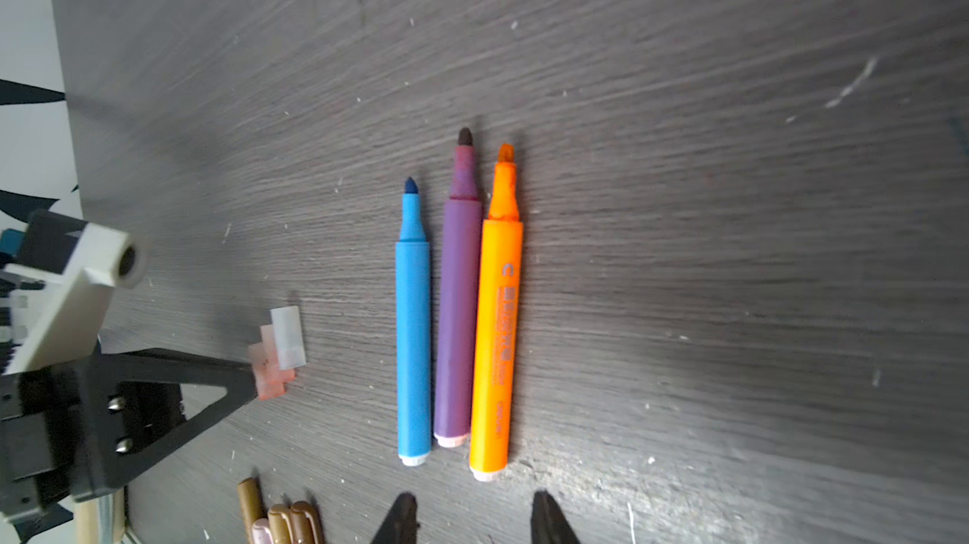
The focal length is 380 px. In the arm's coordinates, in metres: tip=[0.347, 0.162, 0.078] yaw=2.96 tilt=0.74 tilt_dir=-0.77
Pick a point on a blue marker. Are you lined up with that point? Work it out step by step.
Blue marker: at (411, 249)
Where the gripper would land if lowered vertically: (573, 424)
Error right in the picture ≈ -0.067 m
Error up in the picture ≈ 0.062 m
Picture right, in the arm's axes = (cos(yaw), sin(yaw)) = (cos(2.96), sin(2.96)) = (-0.984, 0.181)
Picture up, in the arm's axes = (-sin(yaw), cos(yaw)) = (-0.181, -0.984)
Move = error right * picture right + error up * picture up = -0.067 * (-0.984, 0.181) + 0.062 * (-0.181, -0.984) = (0.055, -0.073) m
Target = tip + move = (0.347, 0.162) + (0.055, -0.073) = (0.402, 0.089) m
Distance to move = sqrt(0.055^2 + (-0.073)^2) = 0.091 m
Lined up (within 0.02 m)? 0.091 >= 0.02, so no
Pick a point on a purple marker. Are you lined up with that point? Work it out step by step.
Purple marker: at (464, 206)
Where the gripper would land if lowered vertically: (573, 424)
Error right in the picture ≈ -0.038 m
Error up in the picture ≈ 0.076 m
Picture right, in the arm's axes = (cos(yaw), sin(yaw)) = (cos(2.96), sin(2.96)) = (-0.984, 0.181)
Picture up, in the arm's axes = (-sin(yaw), cos(yaw)) = (-0.181, -0.984)
Move = error right * picture right + error up * picture up = -0.038 * (-0.984, 0.181) + 0.076 * (-0.181, -0.984) = (0.024, -0.082) m
Target = tip + move = (0.347, 0.162) + (0.024, -0.082) = (0.371, 0.080) m
Distance to move = sqrt(0.024^2 + (-0.082)^2) = 0.085 m
Lined up (within 0.02 m)? 0.085 >= 0.02, so no
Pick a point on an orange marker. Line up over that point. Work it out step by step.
Orange marker: at (503, 229)
Where the gripper would land if lowered vertically: (573, 424)
Error right in the picture ≈ -0.021 m
Error up in the picture ≈ 0.067 m
Picture right, in the arm's axes = (cos(yaw), sin(yaw)) = (cos(2.96), sin(2.96)) = (-0.984, 0.181)
Picture up, in the arm's axes = (-sin(yaw), cos(yaw)) = (-0.181, -0.984)
Move = error right * picture right + error up * picture up = -0.021 * (-0.984, 0.181) + 0.067 * (-0.181, -0.984) = (0.009, -0.070) m
Target = tip + move = (0.347, 0.162) + (0.009, -0.070) = (0.356, 0.092) m
Distance to move = sqrt(0.009^2 + (-0.070)^2) = 0.071 m
Lined up already (within 0.02 m)? 0.071 >= 0.02, so no
